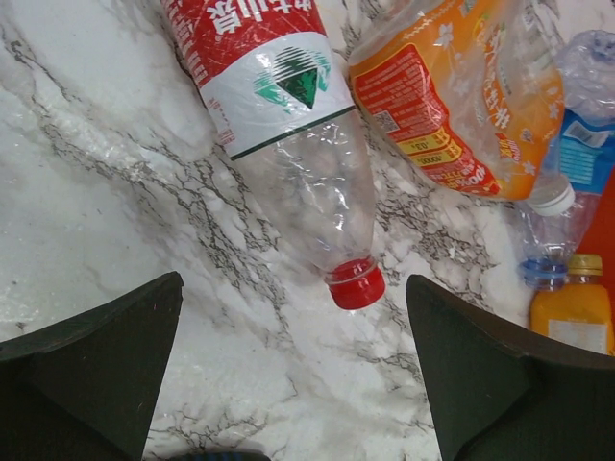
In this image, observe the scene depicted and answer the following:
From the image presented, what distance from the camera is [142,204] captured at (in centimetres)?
19.6

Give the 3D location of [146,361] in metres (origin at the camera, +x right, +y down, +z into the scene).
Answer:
(-0.051, 0.040, 0.117)

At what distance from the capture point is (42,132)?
17.4 cm

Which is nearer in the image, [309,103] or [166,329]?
[166,329]

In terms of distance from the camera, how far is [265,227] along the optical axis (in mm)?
226

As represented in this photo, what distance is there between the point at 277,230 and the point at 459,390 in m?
0.152

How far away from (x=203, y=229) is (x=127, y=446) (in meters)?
0.123

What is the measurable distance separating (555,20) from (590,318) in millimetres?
257

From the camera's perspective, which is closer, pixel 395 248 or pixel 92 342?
pixel 92 342

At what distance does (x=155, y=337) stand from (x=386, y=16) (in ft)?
0.685

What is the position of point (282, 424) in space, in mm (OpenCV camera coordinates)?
(-18, 124, 245)

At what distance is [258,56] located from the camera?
6.33 inches

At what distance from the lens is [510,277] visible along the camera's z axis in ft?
1.083

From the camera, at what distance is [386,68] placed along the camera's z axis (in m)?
0.197

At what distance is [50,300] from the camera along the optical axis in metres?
0.182

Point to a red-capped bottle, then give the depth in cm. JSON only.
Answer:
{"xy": [288, 125], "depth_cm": 16.8}

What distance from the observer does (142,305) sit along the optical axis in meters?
0.115

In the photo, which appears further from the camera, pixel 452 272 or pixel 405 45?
pixel 452 272
